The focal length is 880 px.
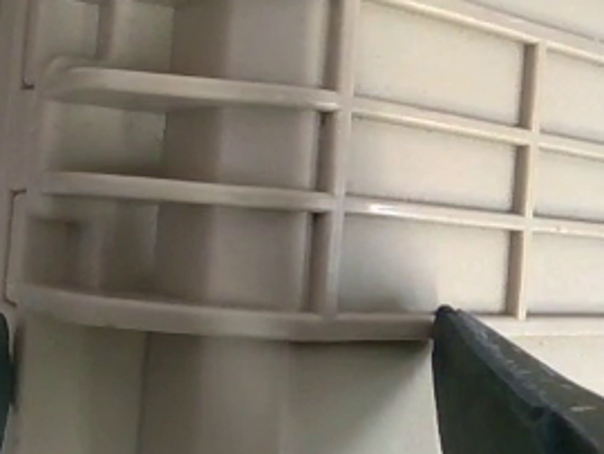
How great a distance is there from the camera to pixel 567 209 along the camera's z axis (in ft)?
0.589

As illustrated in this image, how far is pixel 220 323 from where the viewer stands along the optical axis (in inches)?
5.33

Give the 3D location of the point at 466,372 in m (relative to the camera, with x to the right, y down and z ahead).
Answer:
(0.024, 0.021, 0.131)

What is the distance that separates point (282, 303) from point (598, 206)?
0.264 ft

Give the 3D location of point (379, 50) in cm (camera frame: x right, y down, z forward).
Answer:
(1.3, -2.9, 14.7)

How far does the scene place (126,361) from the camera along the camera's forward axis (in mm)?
148

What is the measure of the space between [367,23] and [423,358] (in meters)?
0.059

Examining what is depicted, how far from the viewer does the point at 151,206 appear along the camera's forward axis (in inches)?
5.71

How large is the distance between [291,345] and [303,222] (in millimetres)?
20

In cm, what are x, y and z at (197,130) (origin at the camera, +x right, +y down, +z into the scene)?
(-1.7, -1.6, 14.2)

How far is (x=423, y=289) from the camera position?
157 millimetres

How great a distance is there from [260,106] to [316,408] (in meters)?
0.050

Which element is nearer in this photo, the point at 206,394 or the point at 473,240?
the point at 206,394

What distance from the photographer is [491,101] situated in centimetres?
16.4

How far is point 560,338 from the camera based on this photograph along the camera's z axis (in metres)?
0.181

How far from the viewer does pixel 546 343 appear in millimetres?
179

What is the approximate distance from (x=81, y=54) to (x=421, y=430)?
0.290 ft

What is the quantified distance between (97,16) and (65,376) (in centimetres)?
6.1

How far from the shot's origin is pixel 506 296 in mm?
171

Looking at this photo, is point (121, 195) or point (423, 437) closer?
point (121, 195)
